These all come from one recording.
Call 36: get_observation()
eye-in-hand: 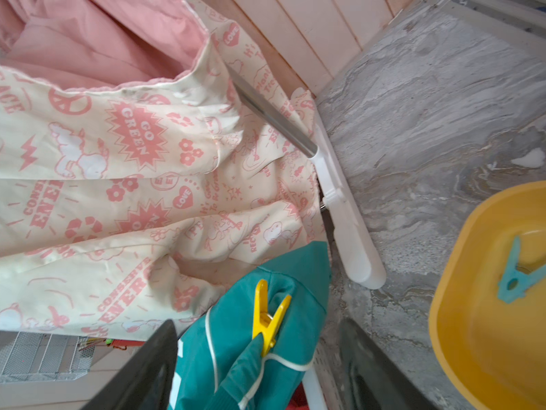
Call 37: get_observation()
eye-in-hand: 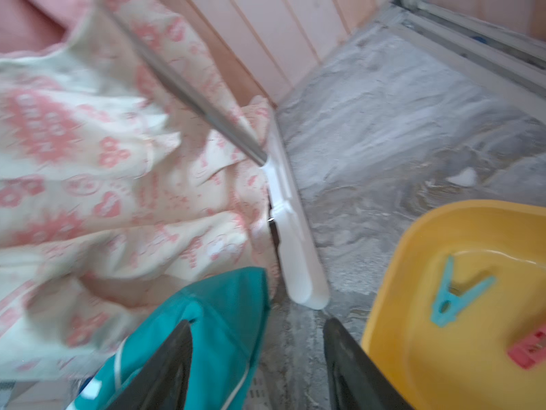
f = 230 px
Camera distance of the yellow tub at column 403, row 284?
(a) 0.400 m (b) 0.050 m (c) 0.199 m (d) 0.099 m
(c)
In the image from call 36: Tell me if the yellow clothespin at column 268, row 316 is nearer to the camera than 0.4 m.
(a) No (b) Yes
(b)
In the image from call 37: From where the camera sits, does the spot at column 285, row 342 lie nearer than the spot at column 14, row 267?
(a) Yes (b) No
(b)
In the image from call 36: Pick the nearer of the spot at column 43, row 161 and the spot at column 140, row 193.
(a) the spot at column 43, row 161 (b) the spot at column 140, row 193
(a)
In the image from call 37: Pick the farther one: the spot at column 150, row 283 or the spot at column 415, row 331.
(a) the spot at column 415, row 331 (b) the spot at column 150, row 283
(b)
